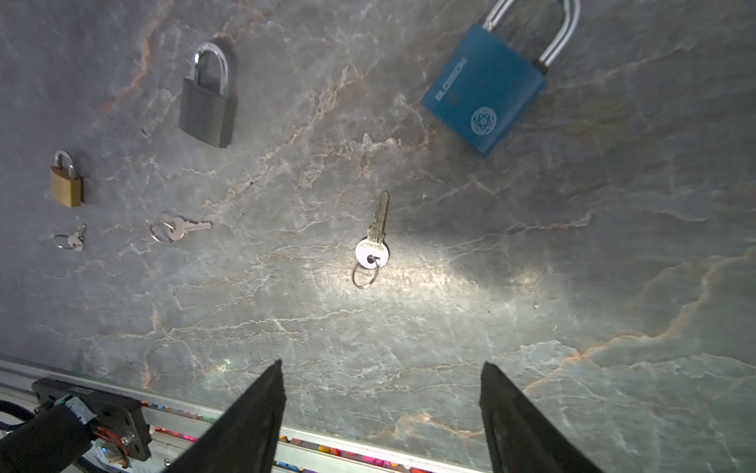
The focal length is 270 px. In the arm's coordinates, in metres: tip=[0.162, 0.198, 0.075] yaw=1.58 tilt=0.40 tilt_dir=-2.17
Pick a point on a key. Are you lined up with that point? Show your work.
Key: at (371, 252)
Where the gripper would land: (415, 293)
Error right in the picture ≈ -0.027 m
Error up in the picture ≈ 0.021 m
Picture right, in the arm's axes = (cos(yaw), sin(yaw)) = (cos(1.58), sin(1.58)) = (-0.009, 1.000)
Picture up, in the arm's axes = (-sin(yaw), cos(yaw)) = (-1.000, -0.009)
Move = error right * picture right + error up * picture up = -0.027 * (-0.009, 1.000) + 0.021 * (-1.000, -0.009) = (-0.021, -0.027) m
New position = tip + move = (0.162, 0.198) + (-0.021, -0.027) = (0.141, 0.171) m
Distance to move = sqrt((-0.021)^2 + (-0.027)^2) = 0.034 m
Lined up (within 0.02 m)? 0.034 >= 0.02, so no
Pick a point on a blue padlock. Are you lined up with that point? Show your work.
Blue padlock: at (489, 82)
Where the gripper would land: (415, 293)
Error right in the picture ≈ 0.030 m
Error up in the picture ≈ 0.100 m
Picture right, in the arm's axes = (cos(yaw), sin(yaw)) = (cos(1.58), sin(1.58)) = (-0.009, 1.000)
Picture up, in the arm's axes = (-sin(yaw), cos(yaw)) = (-1.000, -0.009)
Move = error right * picture right + error up * picture up = 0.030 * (-0.009, 1.000) + 0.100 * (-1.000, -0.009) = (-0.100, 0.029) m
New position = tip + move = (0.162, 0.198) + (-0.100, 0.029) = (0.062, 0.227) m
Distance to move = sqrt((-0.100)^2 + 0.029^2) = 0.104 m
Lined up (within 0.02 m)? 0.104 >= 0.02, so no
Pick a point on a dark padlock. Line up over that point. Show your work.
Dark padlock: at (206, 115)
Where the gripper would land: (415, 293)
Error right in the picture ≈ -0.126 m
Error up in the picture ≈ 0.094 m
Picture right, in the arm's axes = (cos(yaw), sin(yaw)) = (cos(1.58), sin(1.58)) = (-0.009, 1.000)
Picture up, in the arm's axes = (-sin(yaw), cos(yaw)) = (-1.000, -0.009)
Move = error right * picture right + error up * picture up = -0.126 * (-0.009, 1.000) + 0.094 * (-1.000, -0.009) = (-0.093, -0.127) m
New position = tip + move = (0.162, 0.198) + (-0.093, -0.127) = (0.069, 0.071) m
Distance to move = sqrt((-0.093)^2 + (-0.127)^2) = 0.157 m
Already lined up (within 0.02 m)? 0.157 >= 0.02, so no
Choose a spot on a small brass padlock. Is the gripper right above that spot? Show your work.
Small brass padlock: at (67, 196)
Where the gripper would land: (415, 293)
Error right in the picture ≈ -0.293 m
Error up in the picture ≈ 0.042 m
Picture right, in the arm's axes = (cos(yaw), sin(yaw)) = (cos(1.58), sin(1.58)) = (-0.009, 1.000)
Picture up, in the arm's axes = (-sin(yaw), cos(yaw)) = (-1.000, -0.009)
Move = error right * picture right + error up * picture up = -0.293 * (-0.009, 1.000) + 0.042 * (-1.000, -0.009) = (-0.039, -0.293) m
New position = tip + move = (0.162, 0.198) + (-0.039, -0.293) = (0.123, -0.095) m
Distance to move = sqrt((-0.039)^2 + (-0.293)^2) = 0.296 m
Lined up (within 0.02 m)? 0.296 >= 0.02, so no
